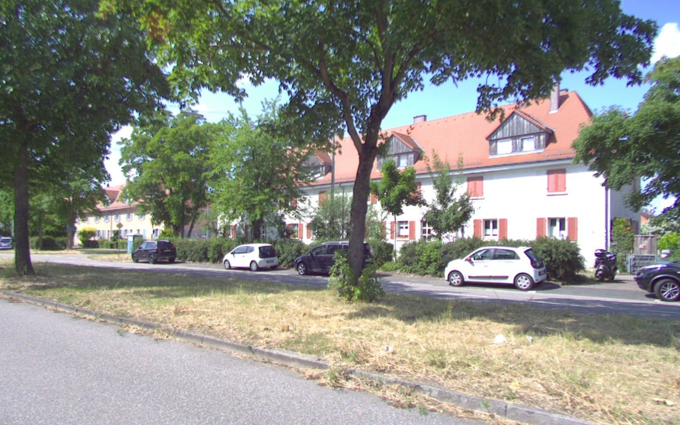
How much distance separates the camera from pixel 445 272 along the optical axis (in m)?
18.5

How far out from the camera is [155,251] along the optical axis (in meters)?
31.4

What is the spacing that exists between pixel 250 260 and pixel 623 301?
17487mm

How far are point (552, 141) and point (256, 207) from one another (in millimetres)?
18939

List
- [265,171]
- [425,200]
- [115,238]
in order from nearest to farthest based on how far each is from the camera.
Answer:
[425,200]
[265,171]
[115,238]

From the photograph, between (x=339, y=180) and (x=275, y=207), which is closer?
(x=275, y=207)

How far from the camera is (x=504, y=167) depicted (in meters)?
30.0

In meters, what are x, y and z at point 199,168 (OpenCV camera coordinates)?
(-11.52, -3.46, 37.04)

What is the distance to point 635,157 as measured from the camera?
17.5 metres

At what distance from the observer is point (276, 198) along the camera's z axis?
2761cm

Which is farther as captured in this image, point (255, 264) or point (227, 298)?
point (255, 264)

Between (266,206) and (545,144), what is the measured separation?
17.8 m

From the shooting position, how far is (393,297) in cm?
992

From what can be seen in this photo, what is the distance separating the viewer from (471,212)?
73.5ft

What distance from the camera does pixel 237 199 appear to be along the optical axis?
29.3 m

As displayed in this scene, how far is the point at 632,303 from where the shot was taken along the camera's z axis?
1308cm

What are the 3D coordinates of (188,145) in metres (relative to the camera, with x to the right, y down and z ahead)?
(-12.97, -5.53, 38.67)

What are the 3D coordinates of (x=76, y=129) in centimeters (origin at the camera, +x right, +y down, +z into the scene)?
(-810, -248, 1373)

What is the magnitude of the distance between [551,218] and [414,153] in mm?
11433

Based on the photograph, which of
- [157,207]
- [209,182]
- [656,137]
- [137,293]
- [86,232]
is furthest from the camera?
[86,232]

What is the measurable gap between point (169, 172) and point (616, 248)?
1217 inches

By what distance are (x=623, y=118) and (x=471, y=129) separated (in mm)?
17347

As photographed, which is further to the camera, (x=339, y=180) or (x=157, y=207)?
(x=157, y=207)
